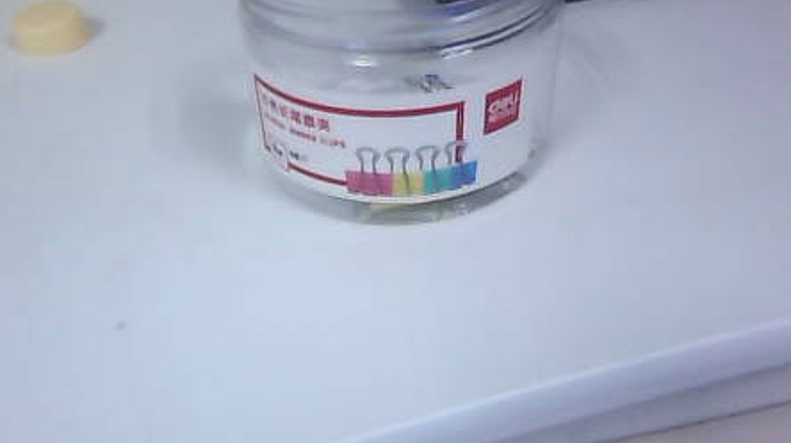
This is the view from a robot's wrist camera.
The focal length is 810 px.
estimated width of the small round yellowish cap (centimeters): 3.4
measured depth of the small round yellowish cap (centimeters): 36.9
